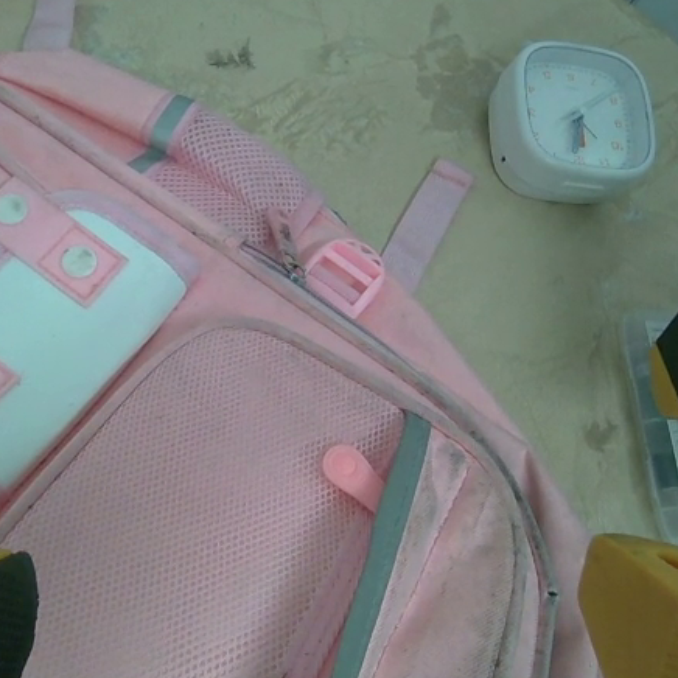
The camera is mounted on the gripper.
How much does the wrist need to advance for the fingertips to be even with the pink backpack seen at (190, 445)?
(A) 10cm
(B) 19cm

(A)

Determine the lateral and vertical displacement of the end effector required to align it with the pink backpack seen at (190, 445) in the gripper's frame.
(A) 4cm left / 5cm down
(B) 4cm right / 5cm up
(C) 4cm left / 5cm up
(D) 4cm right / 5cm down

(A)

